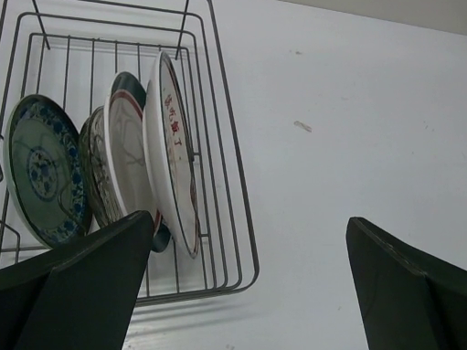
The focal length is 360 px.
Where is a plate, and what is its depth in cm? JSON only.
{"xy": [167, 163], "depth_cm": 25.9}
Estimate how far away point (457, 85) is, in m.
0.76
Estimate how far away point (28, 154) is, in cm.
31.1
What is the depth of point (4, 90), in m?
0.44
